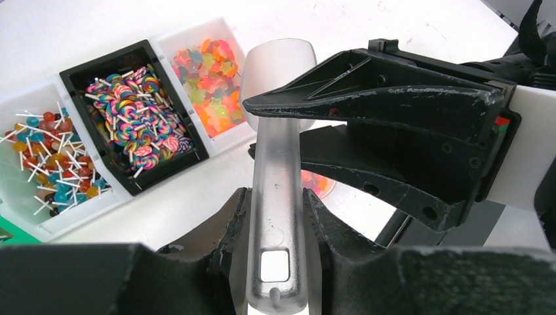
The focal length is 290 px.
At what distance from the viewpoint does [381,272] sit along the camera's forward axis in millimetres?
35

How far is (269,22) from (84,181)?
39.8cm

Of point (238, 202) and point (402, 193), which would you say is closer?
point (238, 202)

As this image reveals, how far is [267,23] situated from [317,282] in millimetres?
526

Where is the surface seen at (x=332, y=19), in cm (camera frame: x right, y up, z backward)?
(9.6, 26.9, -54.1)

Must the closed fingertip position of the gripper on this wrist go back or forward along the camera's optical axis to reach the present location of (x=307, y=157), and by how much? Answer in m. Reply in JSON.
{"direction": "forward", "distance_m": 0.024}

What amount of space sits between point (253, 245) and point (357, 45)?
510 mm

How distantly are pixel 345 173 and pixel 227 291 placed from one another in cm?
11.3

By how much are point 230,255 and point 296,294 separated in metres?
0.047

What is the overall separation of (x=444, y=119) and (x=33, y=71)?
566mm

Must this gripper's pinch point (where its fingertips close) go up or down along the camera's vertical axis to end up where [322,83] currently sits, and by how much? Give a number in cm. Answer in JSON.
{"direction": "up", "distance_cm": 6.5}

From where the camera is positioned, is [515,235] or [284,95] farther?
[515,235]

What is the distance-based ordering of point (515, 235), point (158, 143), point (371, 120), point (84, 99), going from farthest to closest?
point (515, 235) > point (158, 143) > point (84, 99) > point (371, 120)

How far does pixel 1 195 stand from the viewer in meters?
0.330

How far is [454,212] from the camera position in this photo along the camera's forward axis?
14.3cm

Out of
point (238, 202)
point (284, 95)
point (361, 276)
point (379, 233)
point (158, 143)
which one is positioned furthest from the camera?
point (379, 233)

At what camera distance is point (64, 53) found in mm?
448

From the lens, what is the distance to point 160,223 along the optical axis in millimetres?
425

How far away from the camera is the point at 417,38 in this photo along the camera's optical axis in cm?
56.4

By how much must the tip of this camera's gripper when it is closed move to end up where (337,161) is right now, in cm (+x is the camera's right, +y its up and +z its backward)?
(3.4, 1.8, -2.0)

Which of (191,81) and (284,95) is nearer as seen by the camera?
(284,95)

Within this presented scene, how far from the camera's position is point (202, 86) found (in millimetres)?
454

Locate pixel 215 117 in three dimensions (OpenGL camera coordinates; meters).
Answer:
(-0.107, 0.068, -0.456)

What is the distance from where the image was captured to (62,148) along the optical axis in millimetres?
398

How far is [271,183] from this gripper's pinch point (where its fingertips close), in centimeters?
1.3

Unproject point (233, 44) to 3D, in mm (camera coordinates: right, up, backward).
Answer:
(-75, 178, -436)

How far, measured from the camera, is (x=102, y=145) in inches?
14.09
